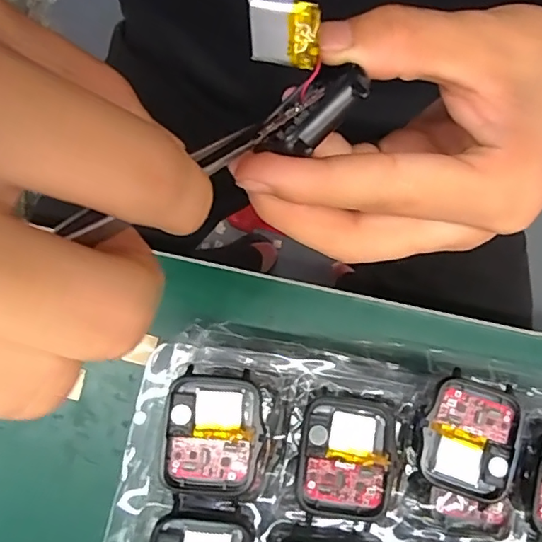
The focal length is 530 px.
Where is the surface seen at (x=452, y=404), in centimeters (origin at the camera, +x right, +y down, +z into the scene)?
(7.4, 5.3, 21.3)

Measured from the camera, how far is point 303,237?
0.571ft

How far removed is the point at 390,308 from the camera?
0.892 ft

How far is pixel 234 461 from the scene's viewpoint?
208 mm

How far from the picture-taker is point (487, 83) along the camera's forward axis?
6.35 inches

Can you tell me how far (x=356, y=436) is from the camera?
0.700ft

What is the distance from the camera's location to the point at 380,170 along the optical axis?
14.9 centimetres

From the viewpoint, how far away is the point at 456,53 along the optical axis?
0.16 meters

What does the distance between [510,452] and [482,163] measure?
122mm

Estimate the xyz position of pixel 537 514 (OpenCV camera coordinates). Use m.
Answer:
(0.105, 0.095, 0.206)

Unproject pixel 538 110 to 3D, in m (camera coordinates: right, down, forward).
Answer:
(0.085, -0.051, 0.160)

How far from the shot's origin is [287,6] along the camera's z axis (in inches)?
5.75

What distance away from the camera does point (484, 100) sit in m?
0.16
